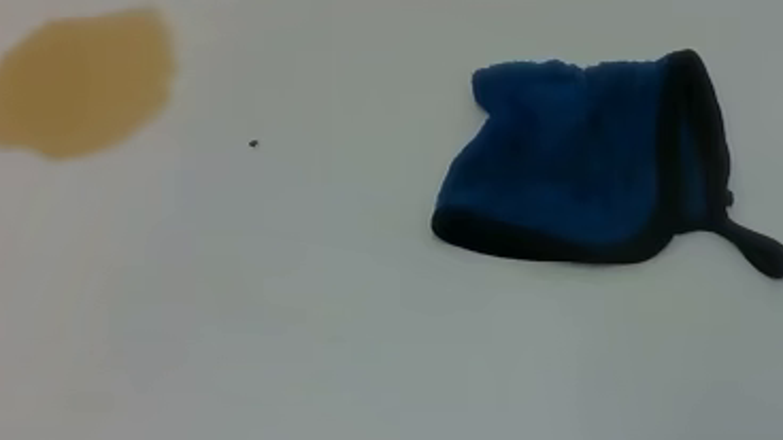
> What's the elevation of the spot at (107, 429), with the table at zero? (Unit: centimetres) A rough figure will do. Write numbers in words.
Zero centimetres
